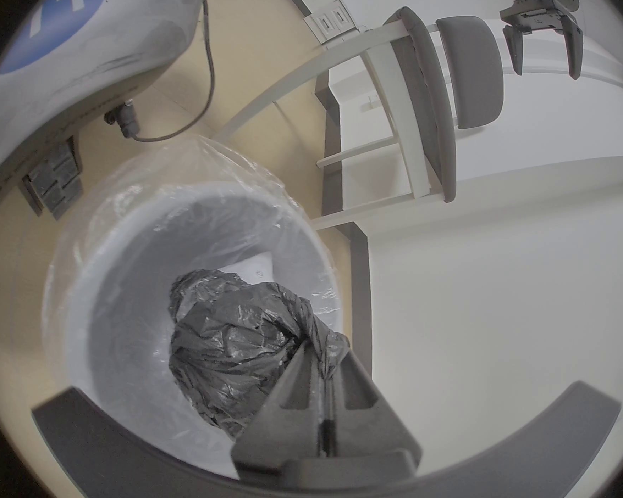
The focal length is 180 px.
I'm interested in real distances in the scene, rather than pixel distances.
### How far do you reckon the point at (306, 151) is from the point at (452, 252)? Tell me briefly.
Best guess: 75 centimeters.

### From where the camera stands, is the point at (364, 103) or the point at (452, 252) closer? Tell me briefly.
Should be the point at (452, 252).

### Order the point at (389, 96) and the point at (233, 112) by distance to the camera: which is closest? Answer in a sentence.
Pretty sure it's the point at (389, 96).

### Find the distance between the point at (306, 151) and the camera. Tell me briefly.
Looks like 72 centimeters.

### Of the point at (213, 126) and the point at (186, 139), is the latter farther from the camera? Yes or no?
No.

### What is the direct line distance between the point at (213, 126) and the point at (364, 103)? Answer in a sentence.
It comes to 91 centimeters.

